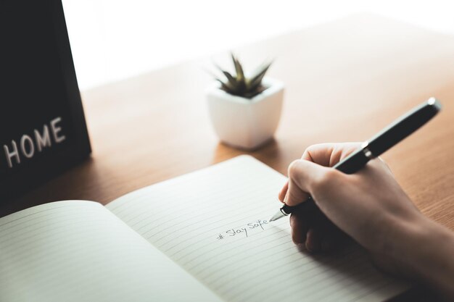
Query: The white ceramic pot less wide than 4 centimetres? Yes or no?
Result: no
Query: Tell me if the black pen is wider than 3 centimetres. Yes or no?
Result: no
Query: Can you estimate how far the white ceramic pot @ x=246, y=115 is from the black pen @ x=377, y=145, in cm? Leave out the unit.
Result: 19.8
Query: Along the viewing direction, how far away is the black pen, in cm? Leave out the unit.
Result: 57.8
